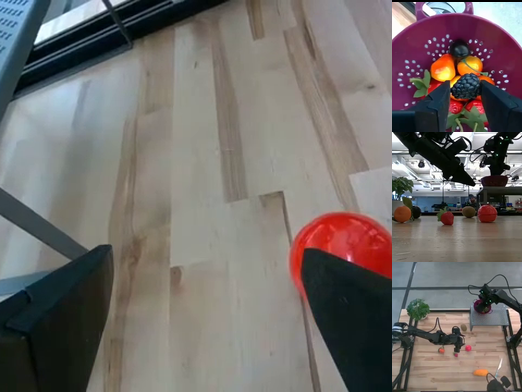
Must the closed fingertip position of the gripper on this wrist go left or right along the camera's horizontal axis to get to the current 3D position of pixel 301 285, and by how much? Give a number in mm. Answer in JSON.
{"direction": "right", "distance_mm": 51}

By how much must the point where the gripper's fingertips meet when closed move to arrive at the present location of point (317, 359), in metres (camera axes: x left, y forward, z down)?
(-0.061, 0.081, 0.067)

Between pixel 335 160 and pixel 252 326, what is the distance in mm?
127

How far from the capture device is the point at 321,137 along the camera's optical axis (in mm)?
265

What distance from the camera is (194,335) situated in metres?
0.221

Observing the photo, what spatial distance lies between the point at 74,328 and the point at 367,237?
150 mm

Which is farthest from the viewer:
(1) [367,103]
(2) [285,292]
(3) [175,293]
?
(1) [367,103]

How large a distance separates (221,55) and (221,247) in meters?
0.217

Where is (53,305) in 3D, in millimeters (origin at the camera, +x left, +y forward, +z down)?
(27, 66, 21)

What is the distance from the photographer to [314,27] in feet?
1.095

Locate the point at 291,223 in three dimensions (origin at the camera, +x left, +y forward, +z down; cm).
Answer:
(-6.3, 23.9, 1.8)

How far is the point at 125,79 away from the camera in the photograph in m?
0.412

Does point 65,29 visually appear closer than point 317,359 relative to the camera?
No

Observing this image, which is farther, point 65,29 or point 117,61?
point 65,29

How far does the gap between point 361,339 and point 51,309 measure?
0.067 metres

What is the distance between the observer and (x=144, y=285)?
254mm

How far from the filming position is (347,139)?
0.257 metres

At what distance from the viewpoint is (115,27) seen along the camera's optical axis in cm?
44.8

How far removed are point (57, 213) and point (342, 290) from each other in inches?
11.77

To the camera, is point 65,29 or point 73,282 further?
point 65,29

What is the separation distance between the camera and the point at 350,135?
0.845 feet

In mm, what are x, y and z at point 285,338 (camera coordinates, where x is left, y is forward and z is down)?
(-50, 202, 81)

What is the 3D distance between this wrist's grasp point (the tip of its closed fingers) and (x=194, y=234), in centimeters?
15.2

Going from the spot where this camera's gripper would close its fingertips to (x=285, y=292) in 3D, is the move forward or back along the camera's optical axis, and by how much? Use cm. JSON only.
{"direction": "forward", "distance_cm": 10.6}

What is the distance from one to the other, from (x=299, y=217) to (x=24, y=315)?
0.203m

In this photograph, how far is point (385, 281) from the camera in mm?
83

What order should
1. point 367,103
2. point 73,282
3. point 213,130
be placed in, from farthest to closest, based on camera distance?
point 213,130
point 367,103
point 73,282
